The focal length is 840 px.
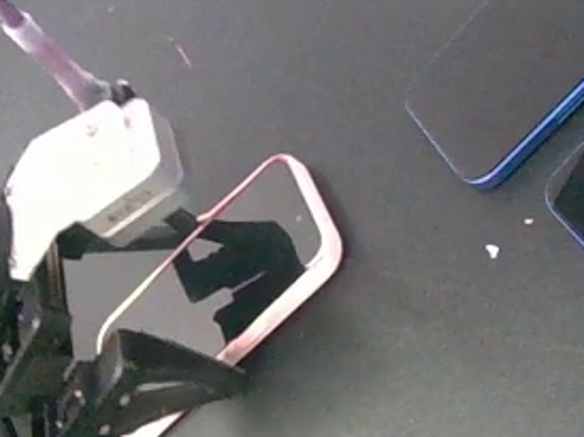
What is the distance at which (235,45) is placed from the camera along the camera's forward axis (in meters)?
0.48

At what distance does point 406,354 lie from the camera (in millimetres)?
327

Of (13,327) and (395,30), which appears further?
(395,30)

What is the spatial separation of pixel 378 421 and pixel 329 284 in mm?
68

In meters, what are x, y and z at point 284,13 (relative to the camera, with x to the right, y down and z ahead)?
(-0.003, -0.113, 0.461)

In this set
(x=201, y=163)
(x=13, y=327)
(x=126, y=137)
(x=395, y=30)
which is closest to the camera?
(x=126, y=137)

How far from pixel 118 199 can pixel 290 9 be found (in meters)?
0.20

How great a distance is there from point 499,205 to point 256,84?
0.18m

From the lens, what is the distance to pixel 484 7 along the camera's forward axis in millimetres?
352

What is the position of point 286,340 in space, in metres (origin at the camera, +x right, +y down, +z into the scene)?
(-0.002, 0.054, 0.374)

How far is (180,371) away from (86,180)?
3.47 inches

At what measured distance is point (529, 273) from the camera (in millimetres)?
301

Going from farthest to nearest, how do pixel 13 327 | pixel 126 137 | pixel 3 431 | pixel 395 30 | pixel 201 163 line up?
1. pixel 3 431
2. pixel 201 163
3. pixel 395 30
4. pixel 13 327
5. pixel 126 137

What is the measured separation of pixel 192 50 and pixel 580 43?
0.875ft

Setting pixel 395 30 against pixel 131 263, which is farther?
pixel 131 263

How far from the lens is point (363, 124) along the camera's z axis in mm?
389

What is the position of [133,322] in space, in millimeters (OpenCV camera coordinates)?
(-84, 56, 453)

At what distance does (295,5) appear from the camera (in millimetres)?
458

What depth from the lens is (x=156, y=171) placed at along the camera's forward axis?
12.04 inches

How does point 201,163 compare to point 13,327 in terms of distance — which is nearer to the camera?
point 13,327

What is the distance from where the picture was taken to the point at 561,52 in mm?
315

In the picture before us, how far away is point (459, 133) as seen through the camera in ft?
1.11

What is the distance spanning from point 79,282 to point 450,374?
270 millimetres
